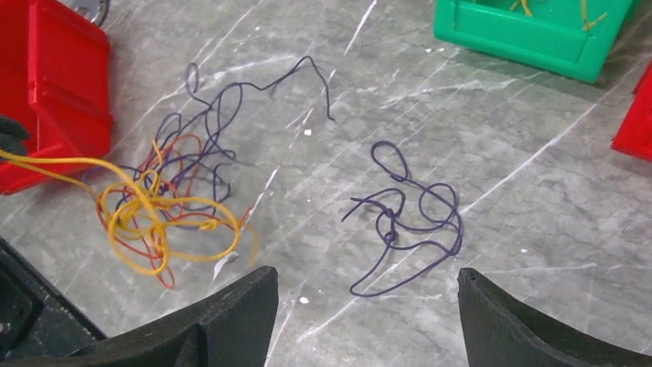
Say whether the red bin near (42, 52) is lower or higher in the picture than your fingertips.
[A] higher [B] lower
A
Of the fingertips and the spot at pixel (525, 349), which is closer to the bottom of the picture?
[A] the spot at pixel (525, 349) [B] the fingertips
A
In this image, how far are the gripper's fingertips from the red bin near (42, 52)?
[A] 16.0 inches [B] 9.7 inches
A
